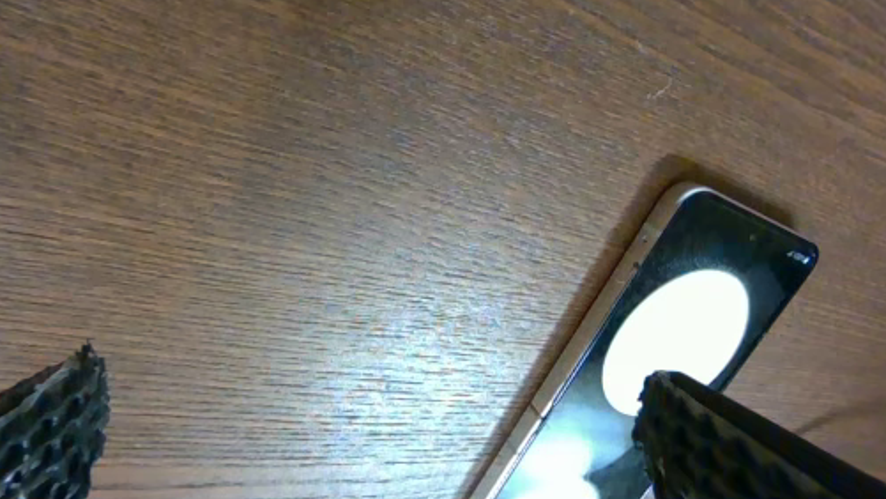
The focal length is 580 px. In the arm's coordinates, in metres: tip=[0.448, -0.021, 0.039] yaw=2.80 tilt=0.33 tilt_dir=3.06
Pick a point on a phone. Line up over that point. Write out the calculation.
Phone: at (715, 266)
Where the gripper would land: (316, 260)
Offset right in the picture ≈ 0.123 m
Offset up in the picture ≈ -0.019 m
Picture right, in the arm's axes = (cos(yaw), sin(yaw)) = (cos(2.80), sin(2.80)) = (-0.942, 0.335)
Picture up, in the arm's axes = (-sin(yaw), cos(yaw)) = (-0.335, -0.942)
Move = offset right × picture right + offset up × picture up = 0.123 × (-0.942, 0.335) + (-0.019) × (-0.335, -0.942) = (-0.110, 0.059) m
Target = tip + move = (0.448, -0.021) + (-0.110, 0.059) = (0.338, 0.038) m
Distance to move = √((-0.110)² + 0.059²) = 0.125 m
Lined up before the move (within 0.02 m)? 0.125 ≥ 0.02, so no
